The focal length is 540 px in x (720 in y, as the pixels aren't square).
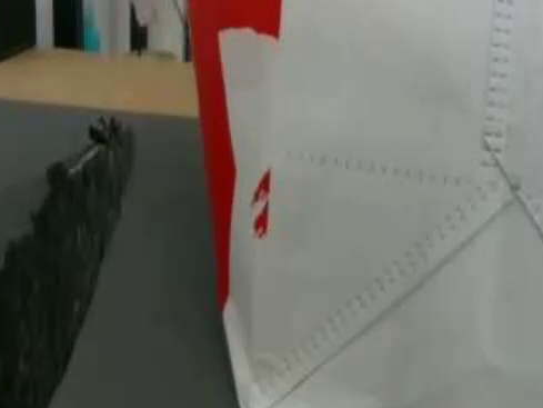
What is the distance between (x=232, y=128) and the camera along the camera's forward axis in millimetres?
236

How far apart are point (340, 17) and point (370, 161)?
0.147ft

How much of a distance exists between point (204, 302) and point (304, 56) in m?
0.147

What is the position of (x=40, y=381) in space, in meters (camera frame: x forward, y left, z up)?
(0.092, 0.037, -0.021)

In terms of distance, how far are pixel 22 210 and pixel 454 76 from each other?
0.533 ft

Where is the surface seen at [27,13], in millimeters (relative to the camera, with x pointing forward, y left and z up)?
(820, 363, 215)

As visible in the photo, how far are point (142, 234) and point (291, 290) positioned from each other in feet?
0.597

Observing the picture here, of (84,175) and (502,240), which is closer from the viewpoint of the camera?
(84,175)

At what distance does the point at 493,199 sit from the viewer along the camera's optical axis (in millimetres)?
208

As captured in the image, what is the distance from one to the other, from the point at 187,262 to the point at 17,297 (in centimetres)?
27.3

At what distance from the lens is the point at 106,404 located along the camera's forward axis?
25.7 centimetres

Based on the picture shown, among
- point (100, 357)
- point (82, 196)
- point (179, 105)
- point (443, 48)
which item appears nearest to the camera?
point (82, 196)

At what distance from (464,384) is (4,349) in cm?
18.8

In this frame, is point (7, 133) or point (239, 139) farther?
point (7, 133)

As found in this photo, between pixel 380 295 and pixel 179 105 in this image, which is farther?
pixel 179 105

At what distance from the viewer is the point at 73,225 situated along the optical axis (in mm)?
102

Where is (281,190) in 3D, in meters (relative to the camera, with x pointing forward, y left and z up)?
(0.226, -0.005, 0.005)

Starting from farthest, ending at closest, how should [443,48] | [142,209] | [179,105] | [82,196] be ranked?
[179,105], [142,209], [443,48], [82,196]

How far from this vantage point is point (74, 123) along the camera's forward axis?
0.595m

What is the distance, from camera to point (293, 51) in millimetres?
216

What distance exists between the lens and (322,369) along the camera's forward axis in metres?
0.234

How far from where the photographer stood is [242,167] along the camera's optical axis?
9.24 inches

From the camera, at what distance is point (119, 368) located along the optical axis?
0.276m
